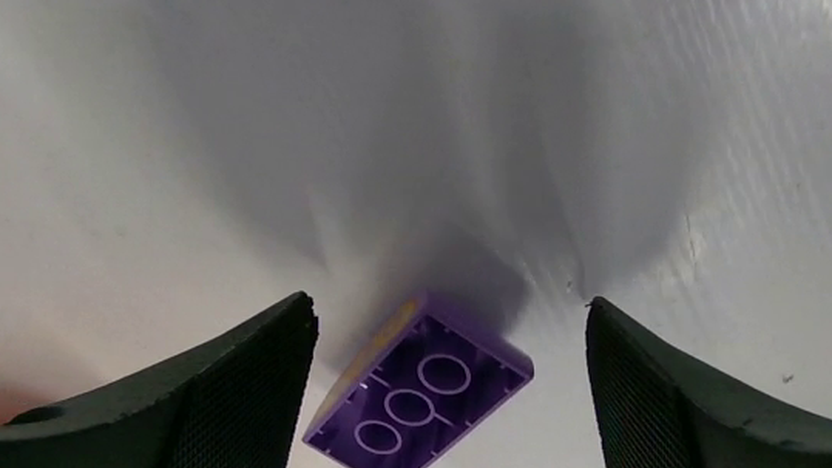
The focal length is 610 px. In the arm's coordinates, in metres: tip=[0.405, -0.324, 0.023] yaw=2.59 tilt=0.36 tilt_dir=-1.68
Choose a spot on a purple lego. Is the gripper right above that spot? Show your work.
Purple lego: pixel (419, 391)
Going straight down, the gripper lands at: (447, 307)
Error right in the image ≈ -0.005 m
Error up in the image ≈ -0.020 m
Image right, in the arm's axes = (cos(yaw), sin(yaw)) = (cos(2.59), sin(2.59)) = (-0.852, 0.524)
Image up, in the arm's axes = (-sin(yaw), cos(yaw)) = (-0.524, -0.852)
Move = error right · image right + error up · image up = -0.005 · (-0.852, 0.524) + (-0.020) · (-0.524, -0.852) = (0.015, 0.014) m
Goal = tip + move = (0.405, -0.324) + (0.015, 0.014) = (0.420, -0.310) m
Length of the move = √(0.015² + 0.014²) = 0.021 m
Lined up (within 0.02 m)? 0.021 ≥ 0.02, so no
